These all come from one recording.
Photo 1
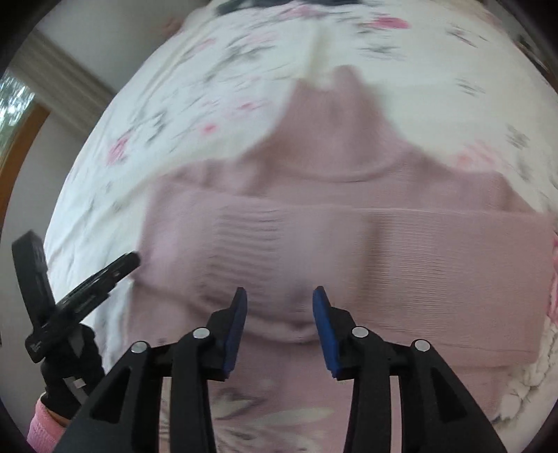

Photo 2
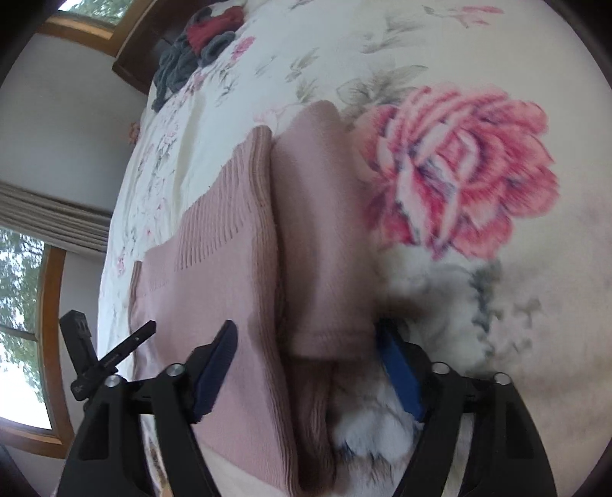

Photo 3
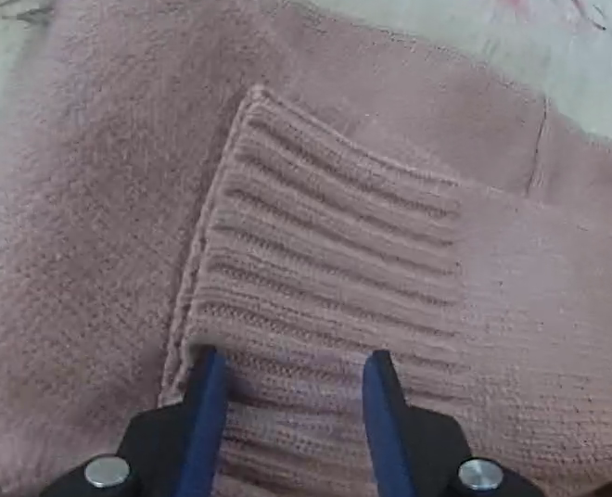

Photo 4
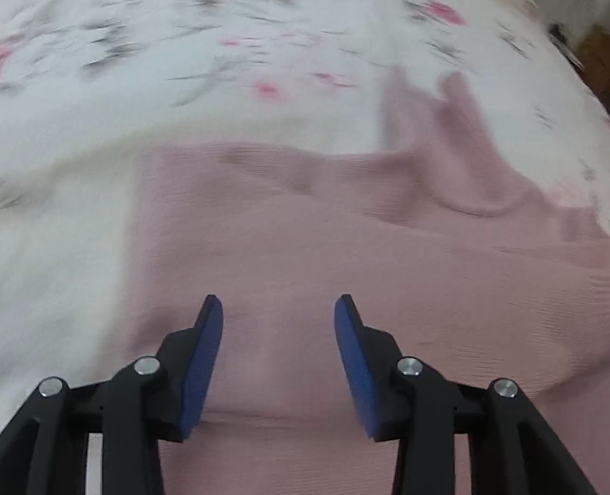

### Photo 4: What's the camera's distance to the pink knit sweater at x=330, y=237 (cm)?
20.0 centimetres, roughly.

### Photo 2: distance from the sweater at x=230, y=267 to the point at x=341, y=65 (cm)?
About 18.5 centimetres, straight-line.

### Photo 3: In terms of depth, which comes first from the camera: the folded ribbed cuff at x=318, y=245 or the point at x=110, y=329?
The point at x=110, y=329 is nearer the lens.

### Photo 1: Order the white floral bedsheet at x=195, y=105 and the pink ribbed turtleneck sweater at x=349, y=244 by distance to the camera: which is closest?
It looks like the pink ribbed turtleneck sweater is nearer.

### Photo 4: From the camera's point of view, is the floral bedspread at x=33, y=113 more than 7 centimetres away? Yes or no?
yes

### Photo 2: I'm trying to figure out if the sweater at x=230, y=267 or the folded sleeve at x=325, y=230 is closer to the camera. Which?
The folded sleeve.

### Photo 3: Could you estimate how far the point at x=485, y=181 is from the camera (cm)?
About 18.1 centimetres.

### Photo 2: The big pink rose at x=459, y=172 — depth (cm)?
The camera is 8.5 centimetres from the big pink rose at x=459, y=172.

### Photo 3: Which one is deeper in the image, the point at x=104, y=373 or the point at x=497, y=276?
My answer is the point at x=497, y=276.

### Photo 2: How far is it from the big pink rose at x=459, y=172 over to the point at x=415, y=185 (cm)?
~2.3 centimetres

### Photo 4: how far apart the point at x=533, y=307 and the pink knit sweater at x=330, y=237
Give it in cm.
The distance is about 17.9 centimetres.

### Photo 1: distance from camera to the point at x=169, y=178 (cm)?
26.7 centimetres, roughly.

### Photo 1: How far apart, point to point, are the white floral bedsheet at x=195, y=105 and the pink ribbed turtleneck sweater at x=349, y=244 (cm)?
About 35.4 centimetres, straight-line.

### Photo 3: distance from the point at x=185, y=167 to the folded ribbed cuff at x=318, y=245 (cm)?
roughly 3.5 centimetres

